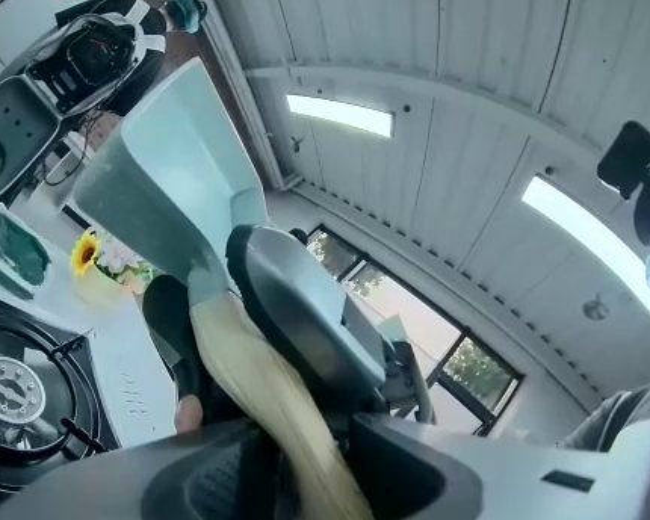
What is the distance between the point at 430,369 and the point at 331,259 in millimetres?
2095

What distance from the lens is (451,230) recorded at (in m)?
2.485

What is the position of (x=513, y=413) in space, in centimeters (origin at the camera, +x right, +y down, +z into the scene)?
(253.4, 187.1, 210.2)

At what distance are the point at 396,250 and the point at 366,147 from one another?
4.498 ft

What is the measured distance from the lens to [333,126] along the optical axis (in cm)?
273.0

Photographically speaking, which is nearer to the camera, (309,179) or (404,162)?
(404,162)

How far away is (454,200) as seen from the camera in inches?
87.10

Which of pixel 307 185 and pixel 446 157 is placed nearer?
pixel 446 157

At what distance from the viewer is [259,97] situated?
3.160 metres

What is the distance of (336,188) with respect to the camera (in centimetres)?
363.8

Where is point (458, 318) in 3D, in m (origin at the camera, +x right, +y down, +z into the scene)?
(1.800, 0.721, 2.764)

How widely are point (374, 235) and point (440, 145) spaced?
1555 mm

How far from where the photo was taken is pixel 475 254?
7.885ft

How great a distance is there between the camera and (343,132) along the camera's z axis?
8.833ft

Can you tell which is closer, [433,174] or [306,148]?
[433,174]

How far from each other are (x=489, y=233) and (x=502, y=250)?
0.750ft

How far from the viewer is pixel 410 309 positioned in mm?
3025

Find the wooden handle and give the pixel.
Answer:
[281,413]
